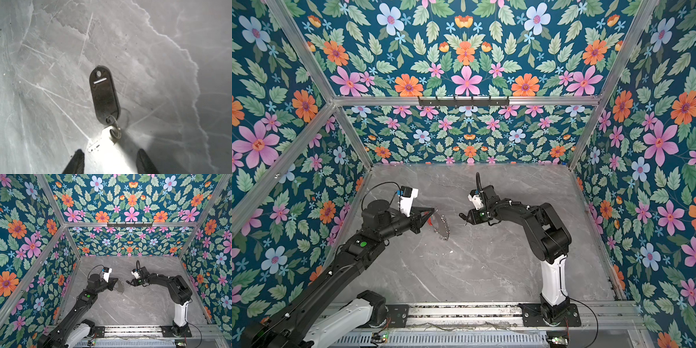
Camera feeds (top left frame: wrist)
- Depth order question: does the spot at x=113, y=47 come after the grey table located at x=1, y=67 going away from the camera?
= no
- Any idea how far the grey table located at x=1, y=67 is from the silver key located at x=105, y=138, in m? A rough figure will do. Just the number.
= 0.19
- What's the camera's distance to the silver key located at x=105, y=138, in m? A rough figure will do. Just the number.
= 0.12
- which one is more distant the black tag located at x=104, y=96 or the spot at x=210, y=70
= black tag located at x=104, y=96
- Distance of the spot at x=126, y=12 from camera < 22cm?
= yes
